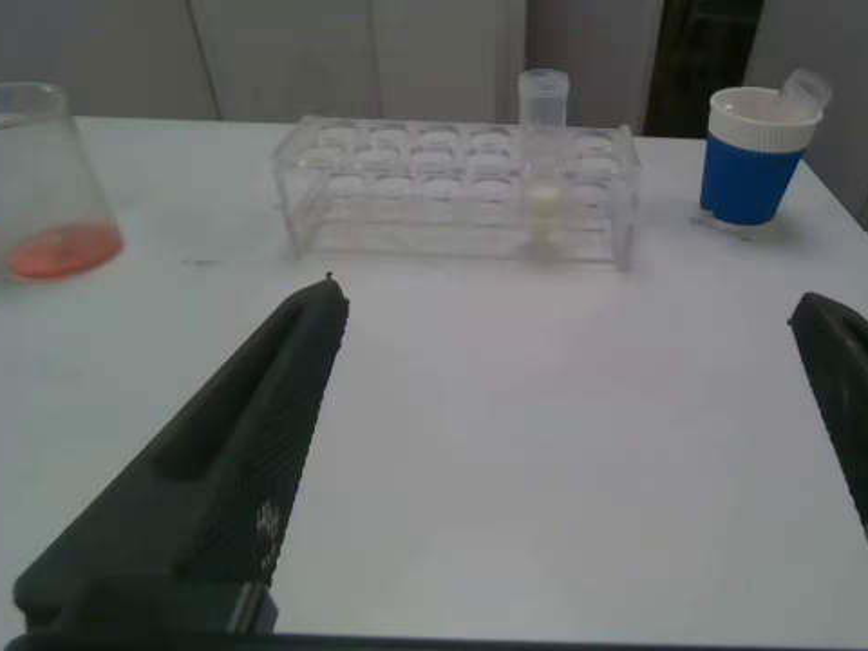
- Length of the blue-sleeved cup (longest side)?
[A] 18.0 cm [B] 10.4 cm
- [B] 10.4 cm
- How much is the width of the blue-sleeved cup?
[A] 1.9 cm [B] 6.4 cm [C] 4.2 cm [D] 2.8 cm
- [B] 6.4 cm
